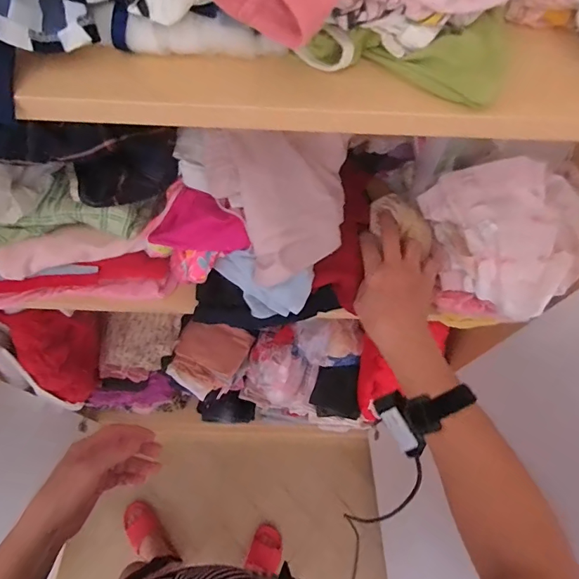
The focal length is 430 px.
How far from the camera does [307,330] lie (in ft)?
4.050

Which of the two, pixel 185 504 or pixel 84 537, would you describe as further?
pixel 185 504

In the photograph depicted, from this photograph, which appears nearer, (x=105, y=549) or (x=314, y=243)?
(x=314, y=243)

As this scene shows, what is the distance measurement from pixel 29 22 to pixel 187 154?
0.220m

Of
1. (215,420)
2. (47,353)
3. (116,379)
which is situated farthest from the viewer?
(215,420)

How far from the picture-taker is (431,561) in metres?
1.153

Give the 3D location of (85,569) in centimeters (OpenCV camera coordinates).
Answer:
(-58.7, 80.5, 123.1)

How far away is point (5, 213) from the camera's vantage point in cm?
47.4

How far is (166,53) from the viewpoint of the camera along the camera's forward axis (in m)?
0.271

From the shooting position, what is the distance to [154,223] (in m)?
0.493

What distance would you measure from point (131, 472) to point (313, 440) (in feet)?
3.158

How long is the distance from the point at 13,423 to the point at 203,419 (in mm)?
527

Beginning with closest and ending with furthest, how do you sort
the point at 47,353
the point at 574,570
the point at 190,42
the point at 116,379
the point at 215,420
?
the point at 190,42 → the point at 574,570 → the point at 47,353 → the point at 116,379 → the point at 215,420

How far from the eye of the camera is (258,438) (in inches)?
56.03

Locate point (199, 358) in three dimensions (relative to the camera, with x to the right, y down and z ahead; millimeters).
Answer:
(-263, 204, 1258)

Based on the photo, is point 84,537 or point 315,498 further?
point 315,498

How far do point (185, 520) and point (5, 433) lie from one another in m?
0.640

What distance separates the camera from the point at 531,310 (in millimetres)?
460

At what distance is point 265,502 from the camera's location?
1.433 meters

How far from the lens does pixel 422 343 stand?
0.453 meters

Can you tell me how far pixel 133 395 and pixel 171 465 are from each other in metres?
0.306

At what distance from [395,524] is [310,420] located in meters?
0.380

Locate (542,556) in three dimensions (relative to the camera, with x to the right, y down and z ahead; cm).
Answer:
(19.9, 21.0, 33.7)
